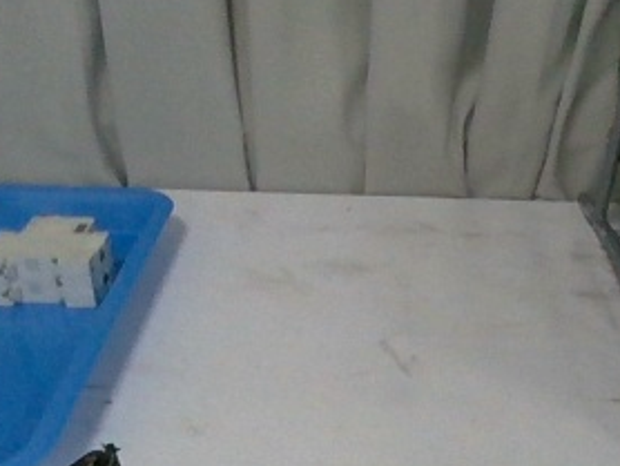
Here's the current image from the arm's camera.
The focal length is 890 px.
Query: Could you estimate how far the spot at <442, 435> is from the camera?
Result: Approximately 19.2 in.
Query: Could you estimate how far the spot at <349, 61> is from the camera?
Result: Approximately 26.5 in.
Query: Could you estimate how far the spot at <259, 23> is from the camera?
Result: Approximately 25.8 in.
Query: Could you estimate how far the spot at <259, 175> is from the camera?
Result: Approximately 29.1 in.
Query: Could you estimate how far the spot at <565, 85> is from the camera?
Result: Approximately 26.2 in.
